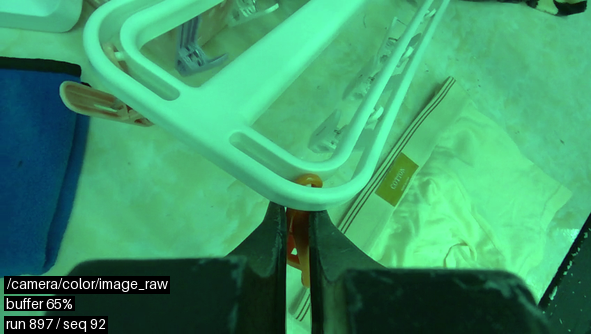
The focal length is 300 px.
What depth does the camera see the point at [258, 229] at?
~0.102 meters
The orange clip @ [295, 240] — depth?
~0.129 meters
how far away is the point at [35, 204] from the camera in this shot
~0.196 meters
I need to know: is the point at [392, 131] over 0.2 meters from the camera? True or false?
true
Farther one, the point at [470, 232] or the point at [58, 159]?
the point at [470, 232]
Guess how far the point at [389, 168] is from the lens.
~0.305 meters
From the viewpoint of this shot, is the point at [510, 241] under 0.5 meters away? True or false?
true
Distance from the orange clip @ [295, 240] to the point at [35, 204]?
~0.186 meters
